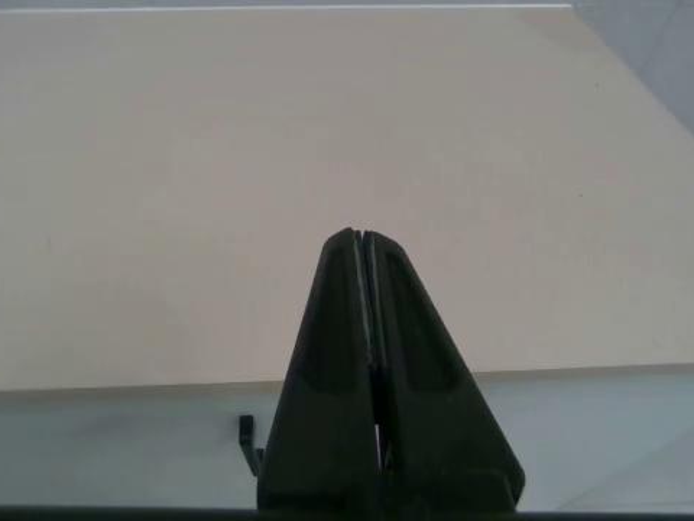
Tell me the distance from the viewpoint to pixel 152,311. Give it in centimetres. Measured from the camera, pixel 152,311 is 33.0 cm away.
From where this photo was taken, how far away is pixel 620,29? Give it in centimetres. The camera sees pixel 620,29 at a depth of 74.9 cm.
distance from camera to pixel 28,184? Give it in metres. The z-distance from the camera to pixel 28,184 is 0.396 m.
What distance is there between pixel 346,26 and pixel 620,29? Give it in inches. In the real scene, pixel 346,26 and pixel 620,29 are separated by 17.7 in, point to point.
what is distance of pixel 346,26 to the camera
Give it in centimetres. Pixel 346,26 has a depth from the camera of 61.4 cm.
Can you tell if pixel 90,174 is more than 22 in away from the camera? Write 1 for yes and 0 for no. 0
